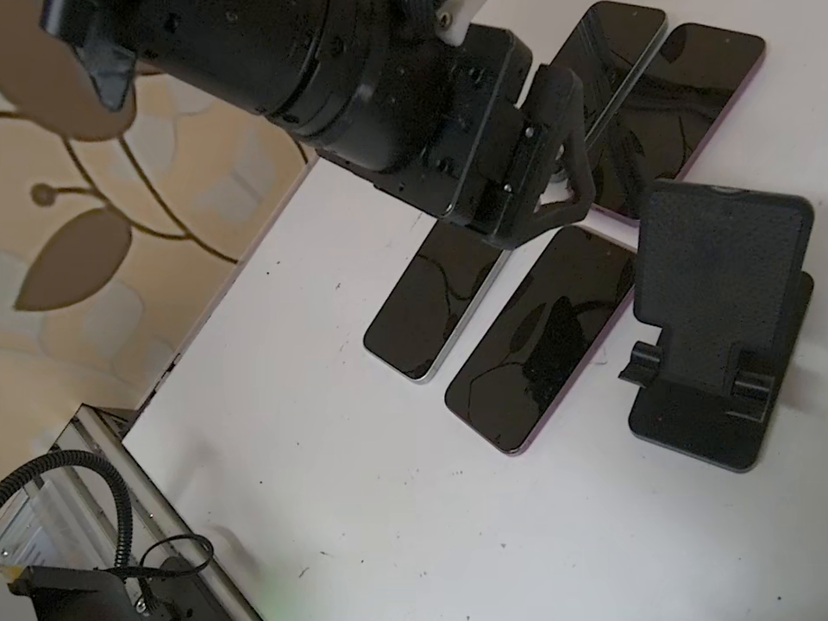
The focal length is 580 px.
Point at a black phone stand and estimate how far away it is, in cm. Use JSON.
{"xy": [723, 289], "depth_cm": 26.0}
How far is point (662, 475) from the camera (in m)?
0.326
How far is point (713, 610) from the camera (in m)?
0.293
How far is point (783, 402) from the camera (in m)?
0.314
